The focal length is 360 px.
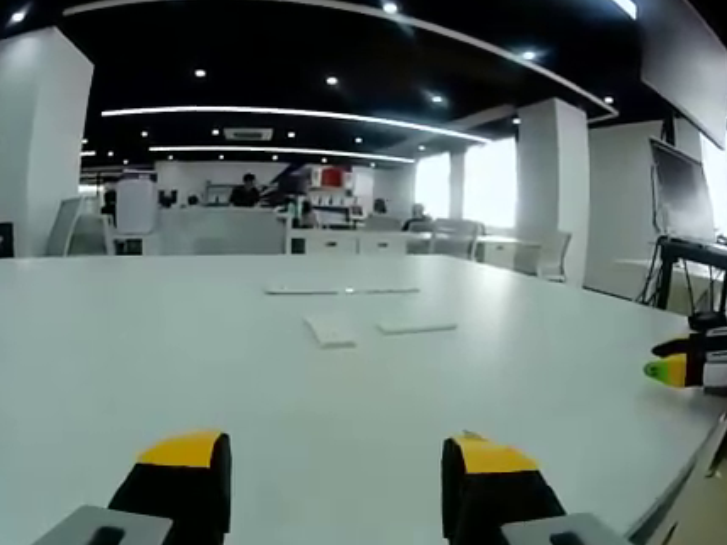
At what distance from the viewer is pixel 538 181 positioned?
4130 millimetres

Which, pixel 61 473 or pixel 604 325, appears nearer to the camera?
pixel 61 473

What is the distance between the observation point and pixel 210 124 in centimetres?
496.0

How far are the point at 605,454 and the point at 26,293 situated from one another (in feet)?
2.805

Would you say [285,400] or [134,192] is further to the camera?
[134,192]

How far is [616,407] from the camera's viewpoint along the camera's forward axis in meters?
0.237

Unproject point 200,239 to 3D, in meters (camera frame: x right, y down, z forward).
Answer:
(-0.592, -0.120, 1.215)

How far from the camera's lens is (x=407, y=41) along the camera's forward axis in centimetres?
322.9

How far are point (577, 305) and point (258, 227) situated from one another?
110.3 centimetres

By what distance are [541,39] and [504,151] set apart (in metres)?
3.092

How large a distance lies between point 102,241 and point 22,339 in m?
2.252

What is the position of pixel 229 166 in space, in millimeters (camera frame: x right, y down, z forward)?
(-2170, -1742, 5420)

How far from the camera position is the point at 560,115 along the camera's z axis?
3.651 m

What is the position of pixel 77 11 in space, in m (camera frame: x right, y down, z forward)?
(-2.174, -2.074, 1.534)

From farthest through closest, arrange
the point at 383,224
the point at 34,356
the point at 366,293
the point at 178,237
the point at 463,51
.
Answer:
the point at 383,224, the point at 463,51, the point at 178,237, the point at 366,293, the point at 34,356

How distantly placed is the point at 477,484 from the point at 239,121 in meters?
5.835

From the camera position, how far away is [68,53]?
180.5 centimetres

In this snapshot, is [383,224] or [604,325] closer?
[604,325]

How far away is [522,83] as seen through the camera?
3.864m

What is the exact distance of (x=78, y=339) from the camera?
31.1 centimetres

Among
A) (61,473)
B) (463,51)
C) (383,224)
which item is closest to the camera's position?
(61,473)

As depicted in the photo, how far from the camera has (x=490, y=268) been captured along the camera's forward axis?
112.3cm

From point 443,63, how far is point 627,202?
3.503 meters
